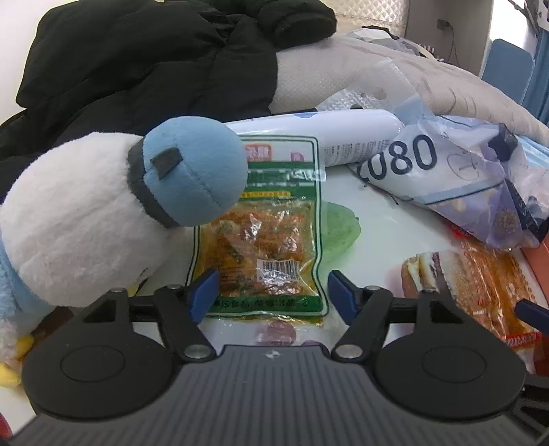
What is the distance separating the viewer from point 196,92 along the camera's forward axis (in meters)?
0.265

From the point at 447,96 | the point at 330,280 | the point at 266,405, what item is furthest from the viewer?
the point at 447,96

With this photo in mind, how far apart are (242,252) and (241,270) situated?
0.040 ft

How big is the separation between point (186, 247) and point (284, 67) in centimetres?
28.9

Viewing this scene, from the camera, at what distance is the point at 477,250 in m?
0.182

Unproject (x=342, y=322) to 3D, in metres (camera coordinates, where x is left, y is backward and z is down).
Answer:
(-0.042, -0.148, 0.067)

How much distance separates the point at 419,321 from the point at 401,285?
0.353 feet

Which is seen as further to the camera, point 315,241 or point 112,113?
point 112,113

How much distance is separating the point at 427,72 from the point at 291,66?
33.4 centimetres

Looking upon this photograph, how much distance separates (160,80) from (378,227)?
0.278 meters

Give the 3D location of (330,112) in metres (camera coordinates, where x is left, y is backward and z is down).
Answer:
(-0.055, -0.234, -0.102)

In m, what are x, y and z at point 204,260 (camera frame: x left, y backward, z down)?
(0.049, -0.172, 0.031)

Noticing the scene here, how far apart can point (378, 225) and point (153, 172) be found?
0.177 meters

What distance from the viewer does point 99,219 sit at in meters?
0.095

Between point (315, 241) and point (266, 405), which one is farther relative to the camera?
point (315, 241)

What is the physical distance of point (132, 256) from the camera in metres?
0.115

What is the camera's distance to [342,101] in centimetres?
31.0

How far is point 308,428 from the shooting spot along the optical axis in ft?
0.118

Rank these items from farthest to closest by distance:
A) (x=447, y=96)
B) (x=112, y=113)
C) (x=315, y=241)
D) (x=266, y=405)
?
(x=447, y=96), (x=112, y=113), (x=315, y=241), (x=266, y=405)

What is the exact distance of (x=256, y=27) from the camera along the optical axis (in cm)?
34.7

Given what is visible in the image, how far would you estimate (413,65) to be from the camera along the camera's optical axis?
426 millimetres

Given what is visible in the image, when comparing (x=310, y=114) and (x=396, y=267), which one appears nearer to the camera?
(x=396, y=267)

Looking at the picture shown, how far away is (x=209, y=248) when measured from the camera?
17.5 cm
